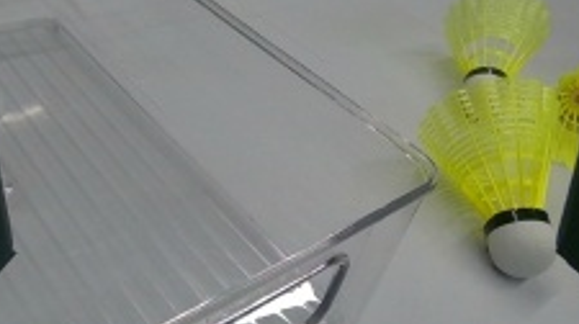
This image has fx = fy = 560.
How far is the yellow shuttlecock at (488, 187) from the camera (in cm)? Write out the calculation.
Real size ≈ 8.0 cm
Edge pixels: (488, 78), (488, 255)
Size in the image = 255 − 78 = 177 px
Depth = focal length × real size / size in the image = 560 × 8.0 / 177 = 25.3 cm
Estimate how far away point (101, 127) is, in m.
0.263
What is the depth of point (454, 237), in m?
0.250
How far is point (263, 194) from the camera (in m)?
0.249
